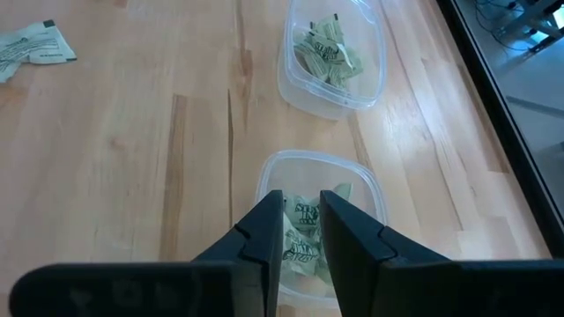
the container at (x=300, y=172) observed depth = 18.2 cm
